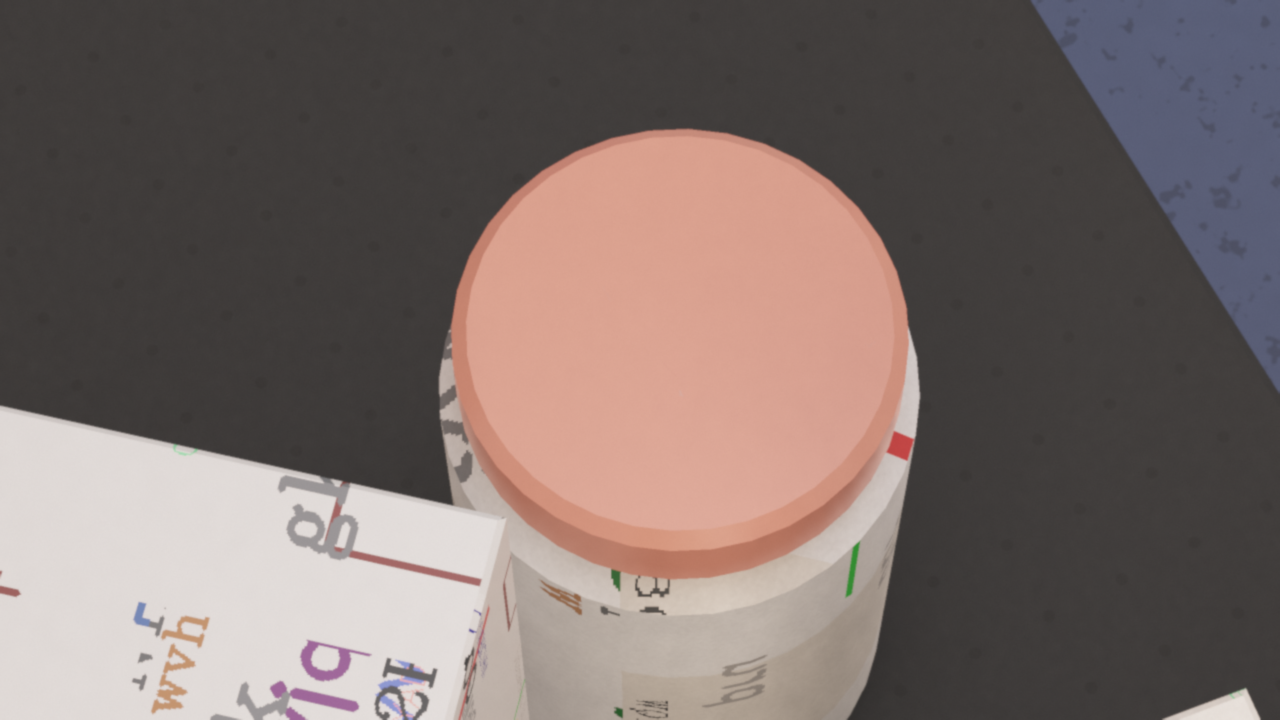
Find the distance between the jar near (685, 429) and the camera. Use inches. 18.0
From where this photo was taken, how far away is the point at (769, 543)? Use inches. 18.0
How far does the point at (585, 350) lie from the point of view of this shot? Use inches. 18.2
